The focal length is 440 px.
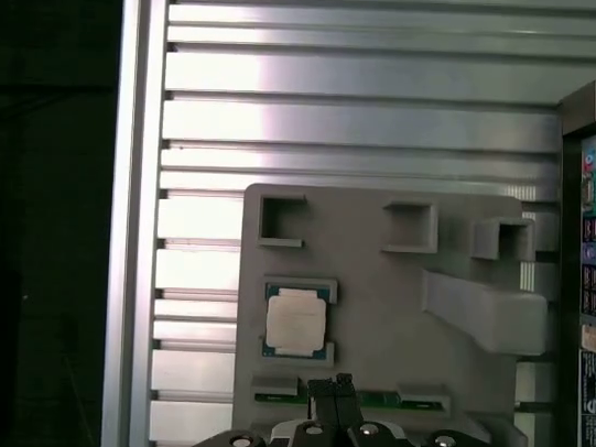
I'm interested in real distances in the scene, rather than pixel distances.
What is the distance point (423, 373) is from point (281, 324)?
117 millimetres

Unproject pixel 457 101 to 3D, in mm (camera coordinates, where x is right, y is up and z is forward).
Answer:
(129, 98, 348)

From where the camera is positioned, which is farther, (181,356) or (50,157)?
(50,157)

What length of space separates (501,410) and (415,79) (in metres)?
0.268

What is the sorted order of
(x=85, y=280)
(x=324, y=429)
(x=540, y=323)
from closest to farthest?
(x=324, y=429), (x=540, y=323), (x=85, y=280)

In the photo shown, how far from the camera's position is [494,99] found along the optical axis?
0.347 meters

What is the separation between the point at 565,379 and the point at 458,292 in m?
0.153

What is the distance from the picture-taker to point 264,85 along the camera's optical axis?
1.153 ft

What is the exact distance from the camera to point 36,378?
116.7 cm

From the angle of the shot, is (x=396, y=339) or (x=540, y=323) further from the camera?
(x=396, y=339)

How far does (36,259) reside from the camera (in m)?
1.175

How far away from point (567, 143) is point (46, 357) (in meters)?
1.283

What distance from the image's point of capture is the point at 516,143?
1.135 ft

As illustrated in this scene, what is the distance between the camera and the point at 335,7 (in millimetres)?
352

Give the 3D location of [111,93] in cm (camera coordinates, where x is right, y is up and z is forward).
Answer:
(-50.1, 35.2, 117.9)

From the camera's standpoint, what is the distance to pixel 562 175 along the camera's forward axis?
1.078ft

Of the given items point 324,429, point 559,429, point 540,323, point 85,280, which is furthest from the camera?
point 85,280

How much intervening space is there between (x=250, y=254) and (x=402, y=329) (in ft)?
0.430

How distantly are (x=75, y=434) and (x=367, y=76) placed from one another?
4.080ft

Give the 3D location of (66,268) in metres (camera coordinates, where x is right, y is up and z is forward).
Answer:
(-0.618, -0.119, 1.174)

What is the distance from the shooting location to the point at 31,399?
1.166 meters

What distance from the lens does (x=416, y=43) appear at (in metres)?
0.350

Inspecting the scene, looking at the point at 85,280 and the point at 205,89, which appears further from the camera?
the point at 85,280
